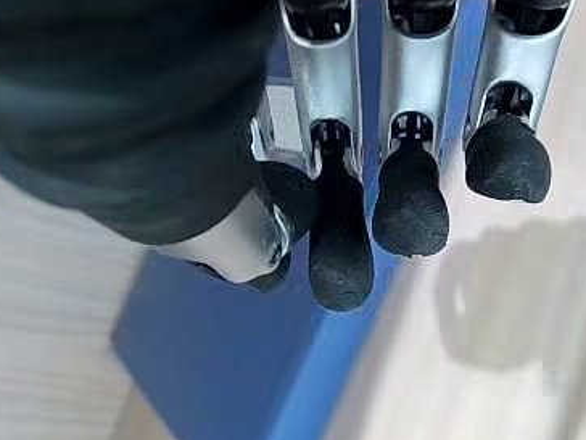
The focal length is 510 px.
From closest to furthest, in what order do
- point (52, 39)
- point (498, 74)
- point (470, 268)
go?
1. point (52, 39)
2. point (498, 74)
3. point (470, 268)

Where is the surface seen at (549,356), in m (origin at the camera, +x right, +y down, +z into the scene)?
(0.130, 0.070, 0.250)

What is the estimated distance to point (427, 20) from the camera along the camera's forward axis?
109 mm

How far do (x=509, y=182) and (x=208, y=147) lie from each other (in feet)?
0.243

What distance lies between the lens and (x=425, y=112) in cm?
12.8

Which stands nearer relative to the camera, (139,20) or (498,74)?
(139,20)

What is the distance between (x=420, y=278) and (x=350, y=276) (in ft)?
0.637

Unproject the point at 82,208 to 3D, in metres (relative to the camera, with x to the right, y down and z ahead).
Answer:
(-0.027, -0.001, 0.066)

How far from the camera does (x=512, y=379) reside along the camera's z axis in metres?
0.256

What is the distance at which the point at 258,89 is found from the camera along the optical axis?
0.240ft

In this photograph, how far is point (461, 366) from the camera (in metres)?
0.270

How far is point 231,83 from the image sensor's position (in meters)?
0.063

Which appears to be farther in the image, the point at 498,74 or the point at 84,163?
the point at 498,74

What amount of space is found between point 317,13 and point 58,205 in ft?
0.222

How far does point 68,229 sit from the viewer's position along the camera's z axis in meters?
0.356

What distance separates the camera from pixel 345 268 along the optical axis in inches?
4.40

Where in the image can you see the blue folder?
(248, 394)
